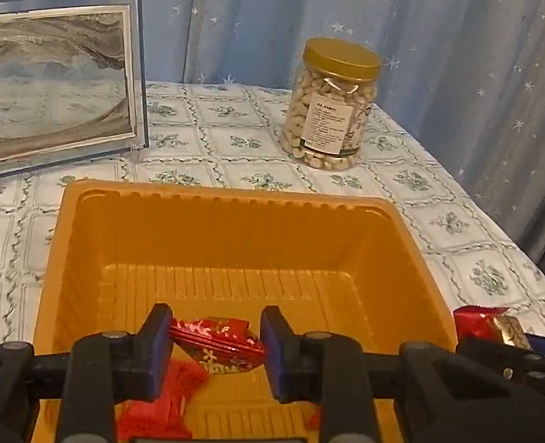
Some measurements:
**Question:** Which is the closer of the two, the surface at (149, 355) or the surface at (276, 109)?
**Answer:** surface at (149, 355)

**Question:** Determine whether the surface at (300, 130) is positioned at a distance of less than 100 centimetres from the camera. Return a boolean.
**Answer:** True

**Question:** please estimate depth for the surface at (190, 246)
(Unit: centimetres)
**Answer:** 36.0

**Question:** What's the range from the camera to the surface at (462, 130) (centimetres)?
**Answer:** 94.3

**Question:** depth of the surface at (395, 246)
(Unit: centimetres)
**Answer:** 36.6

